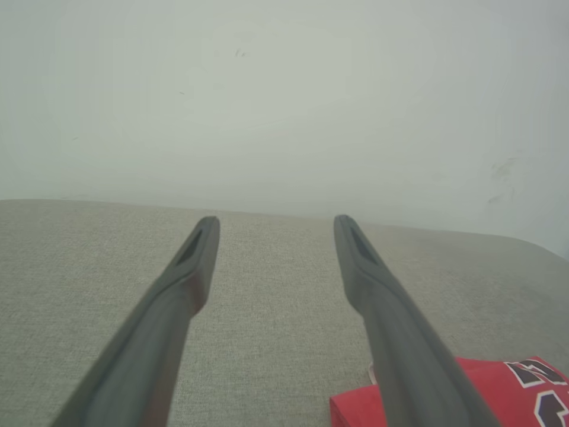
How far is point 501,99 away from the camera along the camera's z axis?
68.0 cm

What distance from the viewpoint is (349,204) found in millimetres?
745

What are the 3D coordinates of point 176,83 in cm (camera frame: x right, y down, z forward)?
(-21.1, -25.7, 56.3)

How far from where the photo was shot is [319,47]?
0.570 metres

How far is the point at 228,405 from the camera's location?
21.2 cm

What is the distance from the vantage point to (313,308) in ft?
1.013

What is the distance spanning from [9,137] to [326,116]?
65.6 cm

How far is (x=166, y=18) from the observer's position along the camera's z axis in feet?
1.677

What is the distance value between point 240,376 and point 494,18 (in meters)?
0.820

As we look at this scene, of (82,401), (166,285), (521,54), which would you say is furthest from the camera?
(521,54)

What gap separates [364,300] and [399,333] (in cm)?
1.5

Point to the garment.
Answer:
(493,400)

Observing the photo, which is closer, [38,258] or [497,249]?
[38,258]

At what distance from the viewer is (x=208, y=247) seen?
0.093 metres

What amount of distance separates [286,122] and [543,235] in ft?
3.073

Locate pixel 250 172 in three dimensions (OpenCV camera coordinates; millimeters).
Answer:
(-78, -96, 668)

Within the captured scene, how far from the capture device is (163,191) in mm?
662

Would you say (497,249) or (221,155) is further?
(221,155)
